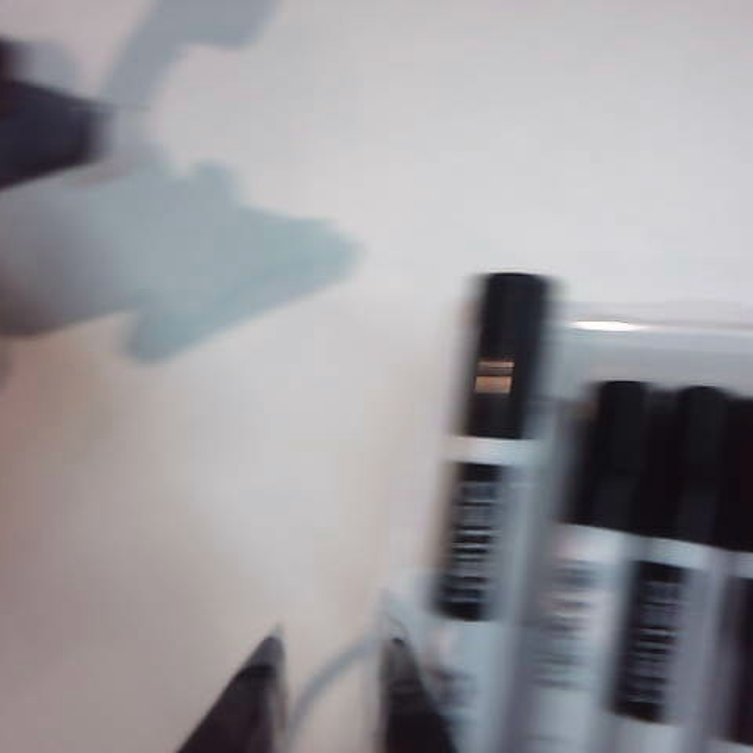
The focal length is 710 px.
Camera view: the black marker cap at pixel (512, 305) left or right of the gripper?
right
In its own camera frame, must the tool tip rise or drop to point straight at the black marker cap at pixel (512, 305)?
up
